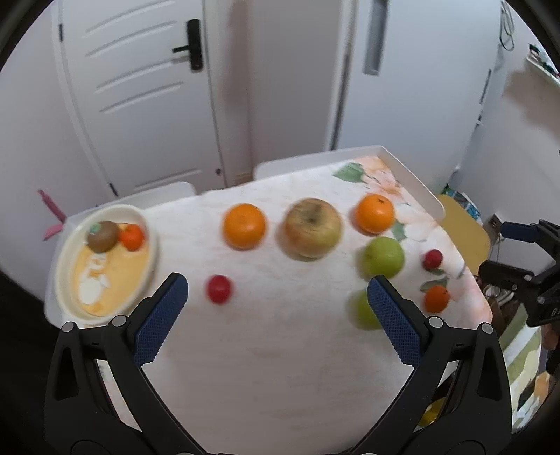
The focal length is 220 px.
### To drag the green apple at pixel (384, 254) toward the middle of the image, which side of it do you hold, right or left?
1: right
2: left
2

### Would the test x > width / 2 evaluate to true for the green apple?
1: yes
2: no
1

